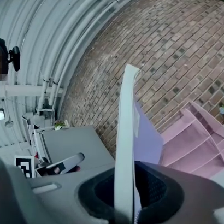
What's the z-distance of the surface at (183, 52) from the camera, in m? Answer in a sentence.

The z-distance from the camera to the surface at (183, 52) is 0.391m.

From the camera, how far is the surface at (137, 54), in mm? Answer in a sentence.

The estimated depth of the surface at (137, 54) from the camera is 634mm.

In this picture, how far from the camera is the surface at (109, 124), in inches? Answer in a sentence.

The surface at (109, 124) has a depth from the camera of 33.3in.

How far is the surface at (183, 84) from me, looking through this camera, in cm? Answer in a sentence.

Looking through the camera, the surface at (183, 84) is about 41.1cm away.

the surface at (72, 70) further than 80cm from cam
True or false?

True

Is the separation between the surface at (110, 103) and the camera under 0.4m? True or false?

False

